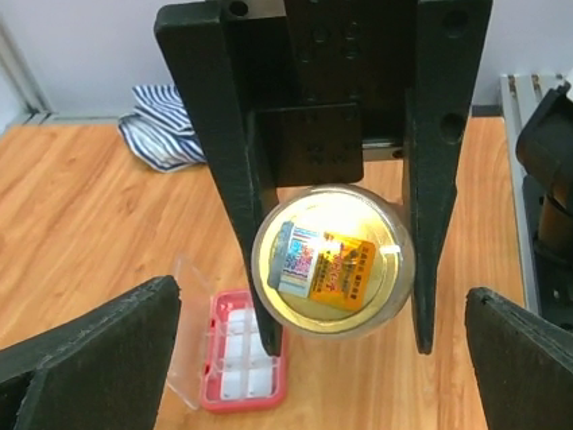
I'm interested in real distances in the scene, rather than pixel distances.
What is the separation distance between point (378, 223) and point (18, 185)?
2.206 feet

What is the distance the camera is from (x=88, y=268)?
0.556 metres

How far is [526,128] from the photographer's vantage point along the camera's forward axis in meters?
0.399

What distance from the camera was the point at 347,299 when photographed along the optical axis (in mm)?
134

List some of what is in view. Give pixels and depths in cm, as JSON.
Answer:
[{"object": "pink box", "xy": [243, 349], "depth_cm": 44.1}]

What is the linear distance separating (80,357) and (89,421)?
0.013 metres

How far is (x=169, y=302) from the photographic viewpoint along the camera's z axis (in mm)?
141

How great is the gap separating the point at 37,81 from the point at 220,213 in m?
0.487

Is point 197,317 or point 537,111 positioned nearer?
point 537,111

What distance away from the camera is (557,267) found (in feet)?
1.435

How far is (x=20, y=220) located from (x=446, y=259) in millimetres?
492

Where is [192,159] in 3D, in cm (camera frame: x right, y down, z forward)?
(-11.4, -6.7, 64.7)

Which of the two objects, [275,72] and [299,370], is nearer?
[275,72]

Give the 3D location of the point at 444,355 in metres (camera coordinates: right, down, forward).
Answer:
(0.126, 0.112, 0.410)

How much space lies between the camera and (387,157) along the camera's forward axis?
0.735 ft

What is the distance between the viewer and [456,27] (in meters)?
0.150

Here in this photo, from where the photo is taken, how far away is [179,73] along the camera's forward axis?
0.165 meters

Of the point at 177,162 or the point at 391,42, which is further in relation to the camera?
the point at 177,162
